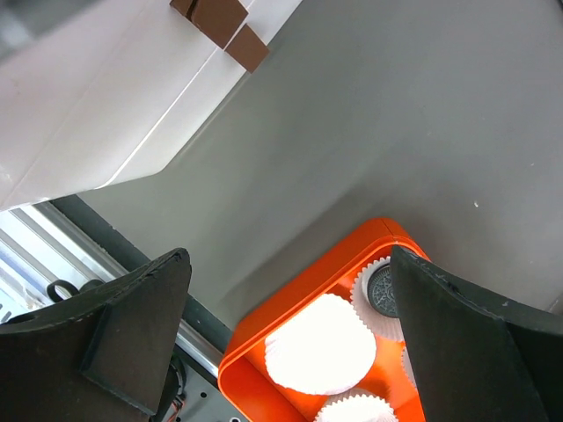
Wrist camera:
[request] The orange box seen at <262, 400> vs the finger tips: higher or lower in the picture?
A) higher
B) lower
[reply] B) lower
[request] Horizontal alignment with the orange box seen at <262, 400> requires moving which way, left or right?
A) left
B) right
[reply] A) left
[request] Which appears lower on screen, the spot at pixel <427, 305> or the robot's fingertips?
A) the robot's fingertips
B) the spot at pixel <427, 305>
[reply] B) the spot at pixel <427, 305>
